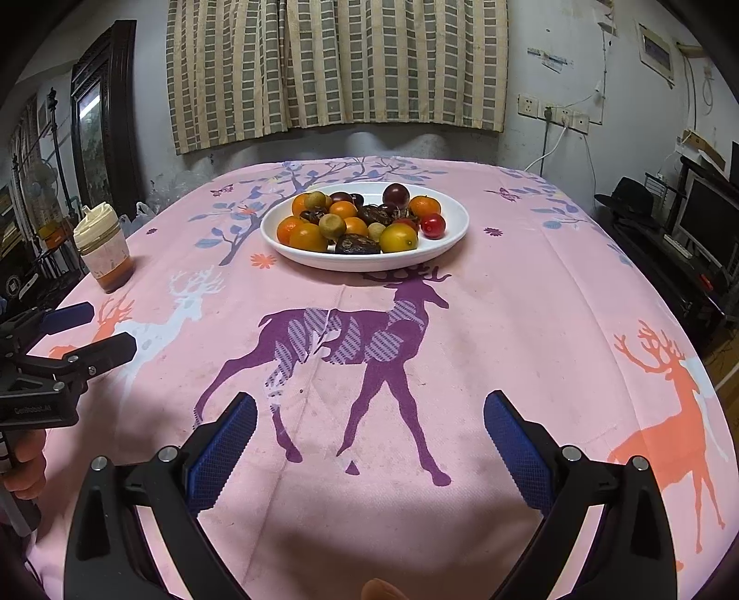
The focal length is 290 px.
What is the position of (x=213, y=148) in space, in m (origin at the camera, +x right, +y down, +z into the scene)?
(-0.745, -0.785, 1.022)

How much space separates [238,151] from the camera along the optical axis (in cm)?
103.0

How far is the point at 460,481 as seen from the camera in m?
0.130

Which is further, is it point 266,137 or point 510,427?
point 266,137

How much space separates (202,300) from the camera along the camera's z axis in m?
0.261

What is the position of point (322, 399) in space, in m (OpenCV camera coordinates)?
(-0.032, 0.055, 0.178)

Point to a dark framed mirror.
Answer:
(99, 134)

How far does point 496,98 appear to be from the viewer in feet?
2.255

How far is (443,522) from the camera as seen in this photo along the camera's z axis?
0.113m

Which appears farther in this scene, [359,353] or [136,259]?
[136,259]

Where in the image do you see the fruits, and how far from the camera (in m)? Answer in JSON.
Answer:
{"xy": [356, 224], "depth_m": 0.289}

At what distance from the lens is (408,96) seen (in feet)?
2.603

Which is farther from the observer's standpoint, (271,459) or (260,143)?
(260,143)

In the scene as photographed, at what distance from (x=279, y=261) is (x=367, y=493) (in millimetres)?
256

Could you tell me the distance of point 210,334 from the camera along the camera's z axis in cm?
22.4

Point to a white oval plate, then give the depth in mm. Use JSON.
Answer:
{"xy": [455, 217], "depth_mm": 334}

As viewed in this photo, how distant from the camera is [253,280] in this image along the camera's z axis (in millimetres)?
280

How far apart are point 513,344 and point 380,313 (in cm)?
11.1

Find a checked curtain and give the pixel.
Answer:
[337, 65]

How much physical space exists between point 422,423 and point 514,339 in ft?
0.342

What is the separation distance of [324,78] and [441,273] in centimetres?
92.1
